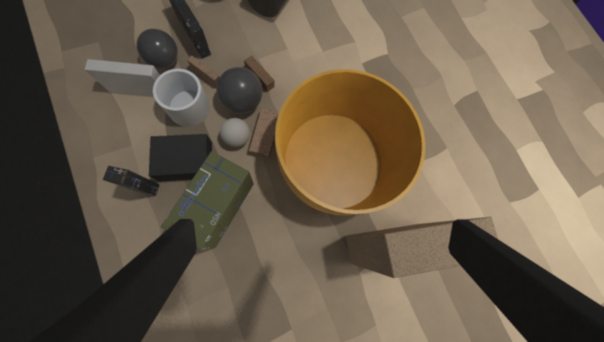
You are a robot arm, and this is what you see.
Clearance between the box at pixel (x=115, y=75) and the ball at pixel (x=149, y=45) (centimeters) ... 2.1
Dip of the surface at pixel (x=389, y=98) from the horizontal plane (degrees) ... 88
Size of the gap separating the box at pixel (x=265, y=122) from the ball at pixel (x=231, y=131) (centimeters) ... 0.5
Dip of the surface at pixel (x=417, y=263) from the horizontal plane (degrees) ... 0
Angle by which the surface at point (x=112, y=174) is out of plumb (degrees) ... 90
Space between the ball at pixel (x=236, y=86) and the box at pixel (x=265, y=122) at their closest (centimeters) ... 0.6
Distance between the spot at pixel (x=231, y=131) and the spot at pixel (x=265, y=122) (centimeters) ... 5.7
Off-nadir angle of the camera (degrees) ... 15
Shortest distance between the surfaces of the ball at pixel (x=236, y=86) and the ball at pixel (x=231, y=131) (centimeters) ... 0.9
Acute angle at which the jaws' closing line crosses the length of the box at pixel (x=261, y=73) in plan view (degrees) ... 49
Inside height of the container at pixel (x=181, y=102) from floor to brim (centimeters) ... 5.2
